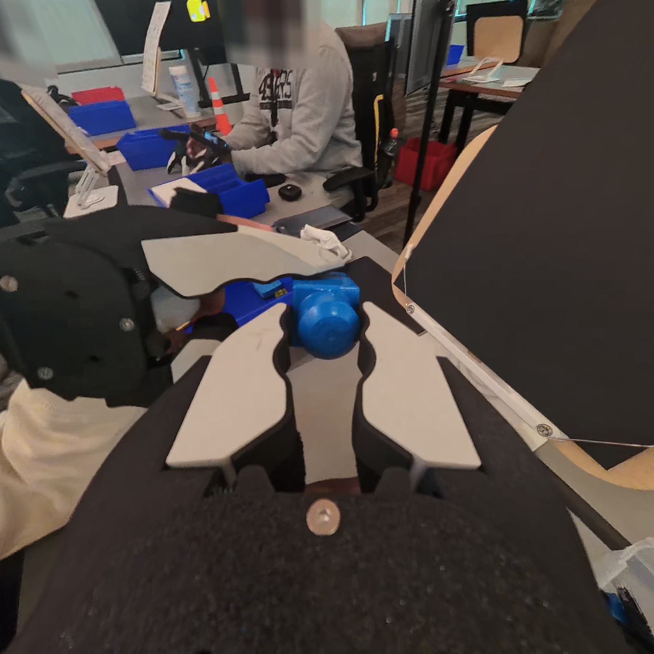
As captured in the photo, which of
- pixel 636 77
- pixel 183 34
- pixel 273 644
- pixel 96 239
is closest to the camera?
pixel 273 644

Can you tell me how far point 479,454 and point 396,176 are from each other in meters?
2.893

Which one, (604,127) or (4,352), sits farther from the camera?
(604,127)

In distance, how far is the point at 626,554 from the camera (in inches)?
8.91

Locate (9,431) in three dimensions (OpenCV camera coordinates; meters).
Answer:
(-0.278, 0.091, 0.240)

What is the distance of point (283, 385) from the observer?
81 millimetres

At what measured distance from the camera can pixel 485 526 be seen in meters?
0.049

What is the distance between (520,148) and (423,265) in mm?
150

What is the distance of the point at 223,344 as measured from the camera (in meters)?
0.097

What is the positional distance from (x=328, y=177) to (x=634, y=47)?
3.441ft

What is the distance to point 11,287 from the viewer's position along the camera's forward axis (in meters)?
0.110

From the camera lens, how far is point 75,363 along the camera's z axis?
0.124 meters

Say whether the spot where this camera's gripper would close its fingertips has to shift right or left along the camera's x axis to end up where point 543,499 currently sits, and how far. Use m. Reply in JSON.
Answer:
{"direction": "right", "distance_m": 0.044}

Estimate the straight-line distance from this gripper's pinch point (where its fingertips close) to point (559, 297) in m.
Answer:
0.248

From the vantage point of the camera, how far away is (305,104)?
0.961 meters

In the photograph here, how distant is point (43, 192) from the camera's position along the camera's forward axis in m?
1.204

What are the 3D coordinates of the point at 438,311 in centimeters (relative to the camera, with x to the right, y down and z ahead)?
(14.1, -2.0, 34.7)

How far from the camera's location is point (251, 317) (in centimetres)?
43.5

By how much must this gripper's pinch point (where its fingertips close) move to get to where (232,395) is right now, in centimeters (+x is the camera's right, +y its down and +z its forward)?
(-2.6, 2.9, -6.6)

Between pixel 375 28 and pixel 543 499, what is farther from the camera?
pixel 375 28

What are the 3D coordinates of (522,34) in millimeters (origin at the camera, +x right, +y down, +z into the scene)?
(1230, -1844, 1731)

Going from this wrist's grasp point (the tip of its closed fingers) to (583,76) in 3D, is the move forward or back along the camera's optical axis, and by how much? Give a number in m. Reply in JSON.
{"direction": "forward", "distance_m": 0.116}

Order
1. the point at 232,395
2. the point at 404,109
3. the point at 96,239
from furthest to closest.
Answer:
the point at 404,109, the point at 96,239, the point at 232,395

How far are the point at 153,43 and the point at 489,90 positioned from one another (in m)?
2.078

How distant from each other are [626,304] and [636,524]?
0.281m

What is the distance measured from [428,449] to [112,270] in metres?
0.134

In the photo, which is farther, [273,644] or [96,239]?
[96,239]
